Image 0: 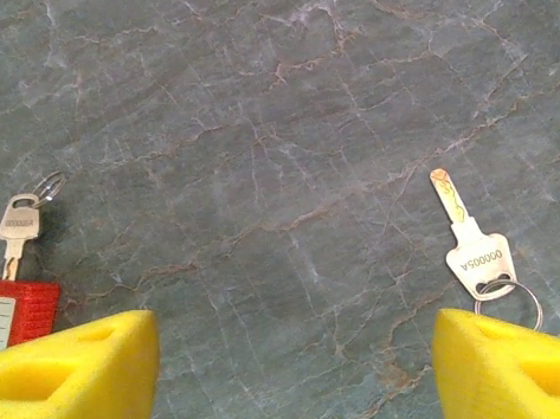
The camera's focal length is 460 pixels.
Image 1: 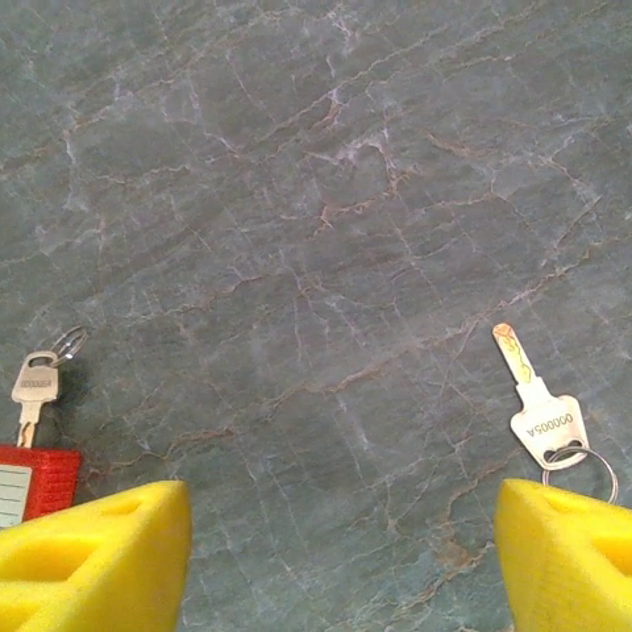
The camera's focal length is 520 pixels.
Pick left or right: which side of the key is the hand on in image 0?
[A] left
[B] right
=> [B] right
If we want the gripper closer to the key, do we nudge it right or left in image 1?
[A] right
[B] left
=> [B] left
